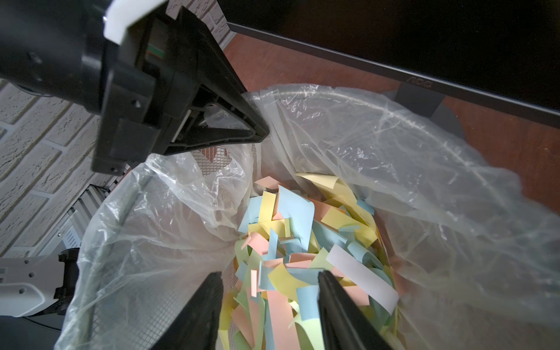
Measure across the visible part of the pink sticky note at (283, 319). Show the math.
True size: about 1.8 cm
Edge pixels: (271, 322), (293, 318)
Size in the image = sqrt((293 - 271)^2 + (322 - 318)^2) = 22 px
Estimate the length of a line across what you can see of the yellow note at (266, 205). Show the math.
True size: about 3.2 cm
Edge pixels: (264, 221), (269, 192)
Size in the image = sqrt((269 - 264)^2 + (221 - 192)^2) = 29 px
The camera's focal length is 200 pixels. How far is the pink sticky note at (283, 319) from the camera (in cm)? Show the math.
Depth = focal length * true size / size in the image = 200 * 1.8 / 22 = 16.4 cm
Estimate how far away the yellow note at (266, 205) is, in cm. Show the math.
Depth = focal length * true size / size in the image = 200 * 3.2 / 29 = 22.1 cm
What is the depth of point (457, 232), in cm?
9.5
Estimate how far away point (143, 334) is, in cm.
13.8
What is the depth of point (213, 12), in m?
0.555
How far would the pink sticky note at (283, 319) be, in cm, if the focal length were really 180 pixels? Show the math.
Depth = focal length * true size / size in the image = 180 * 1.8 / 22 = 14.7 cm
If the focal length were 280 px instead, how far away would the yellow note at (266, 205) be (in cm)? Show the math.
Depth = focal length * true size / size in the image = 280 * 3.2 / 29 = 30.9 cm
